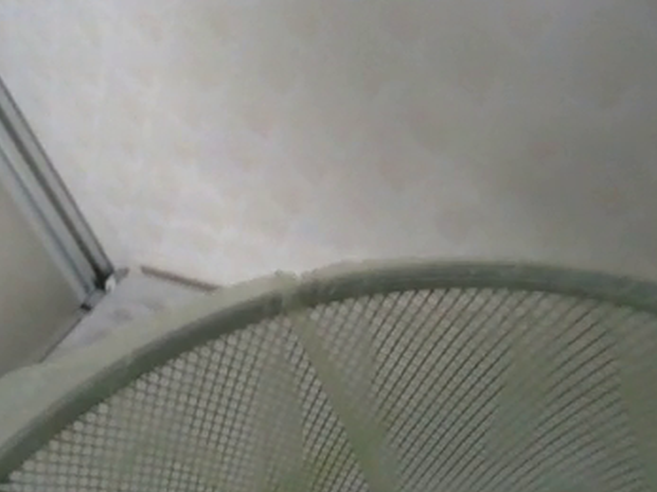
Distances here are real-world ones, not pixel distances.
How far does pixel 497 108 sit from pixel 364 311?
21.6 cm

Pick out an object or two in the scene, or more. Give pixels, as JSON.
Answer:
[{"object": "mesh wall", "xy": [447, 392]}]

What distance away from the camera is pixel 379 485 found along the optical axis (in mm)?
249

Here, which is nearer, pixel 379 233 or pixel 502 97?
pixel 502 97

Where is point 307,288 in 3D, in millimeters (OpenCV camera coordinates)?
(-6, 12, 215)

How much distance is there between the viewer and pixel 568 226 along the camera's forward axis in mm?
428

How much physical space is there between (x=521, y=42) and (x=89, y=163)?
16.97 inches

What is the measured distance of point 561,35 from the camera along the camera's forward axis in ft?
1.151

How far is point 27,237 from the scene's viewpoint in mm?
740

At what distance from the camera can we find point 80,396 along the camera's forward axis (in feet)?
0.675

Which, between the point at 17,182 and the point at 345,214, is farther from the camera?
the point at 17,182

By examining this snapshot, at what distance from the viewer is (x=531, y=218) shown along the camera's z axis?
43.8 cm

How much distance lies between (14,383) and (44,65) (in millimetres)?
451

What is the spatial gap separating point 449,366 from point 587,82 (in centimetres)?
19.8

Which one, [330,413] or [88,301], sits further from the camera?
[88,301]

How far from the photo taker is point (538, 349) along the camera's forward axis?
20.5cm

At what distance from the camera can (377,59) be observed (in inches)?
16.27

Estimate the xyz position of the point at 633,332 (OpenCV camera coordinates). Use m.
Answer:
(0.074, 0.021, 0.188)
